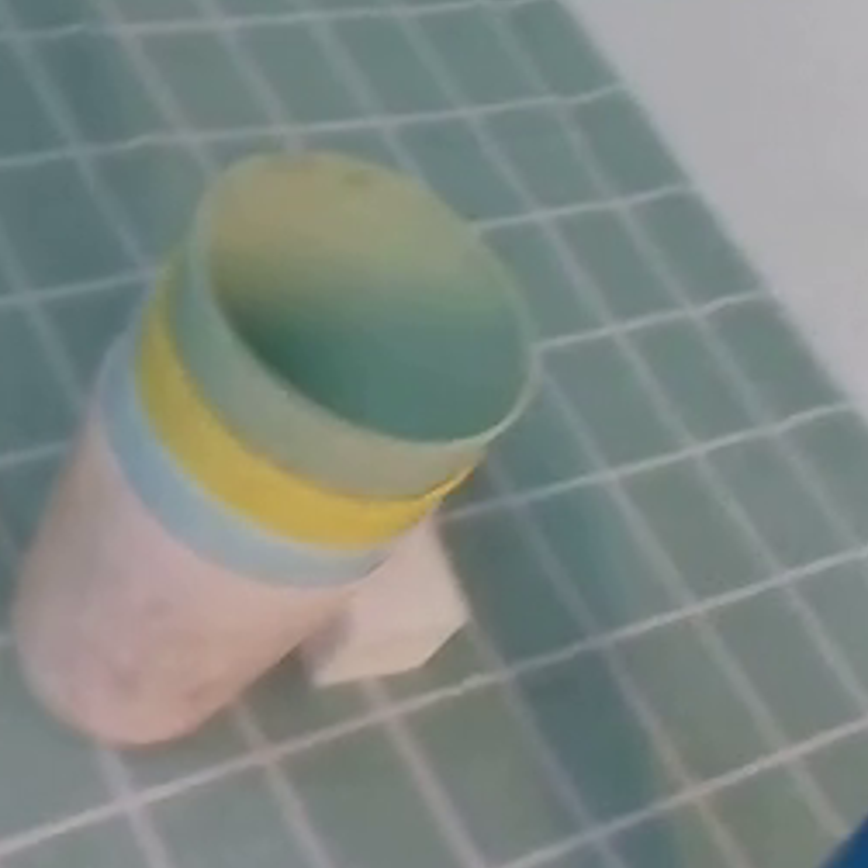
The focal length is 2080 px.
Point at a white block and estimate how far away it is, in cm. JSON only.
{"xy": [402, 617], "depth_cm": 51.5}
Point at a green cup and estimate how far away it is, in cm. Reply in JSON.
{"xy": [347, 323], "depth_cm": 45.4}
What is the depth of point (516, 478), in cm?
59.3
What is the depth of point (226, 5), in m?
0.672
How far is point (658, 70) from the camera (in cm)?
71.5
